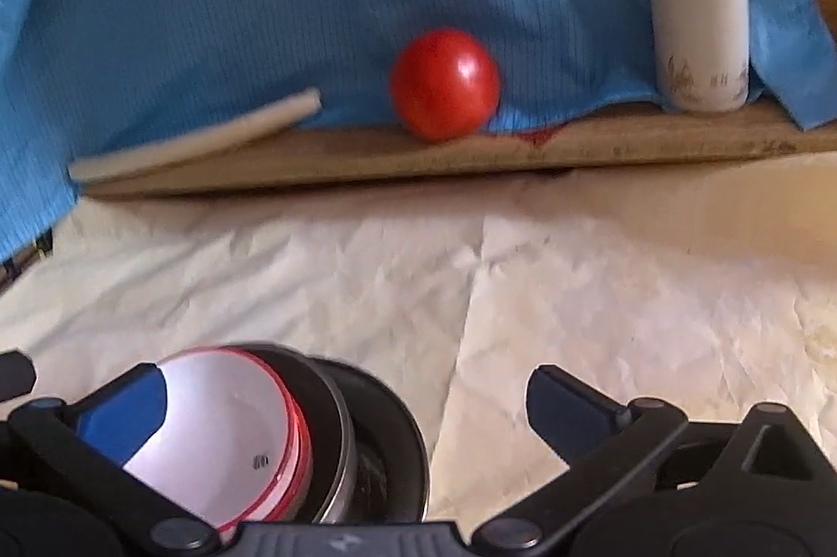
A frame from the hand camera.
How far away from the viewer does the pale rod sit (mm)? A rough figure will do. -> 438
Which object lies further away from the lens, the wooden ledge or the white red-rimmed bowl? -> wooden ledge
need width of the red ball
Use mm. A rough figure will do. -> 71
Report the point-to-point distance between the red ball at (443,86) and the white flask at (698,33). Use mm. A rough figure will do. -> 166
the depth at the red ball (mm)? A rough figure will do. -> 334
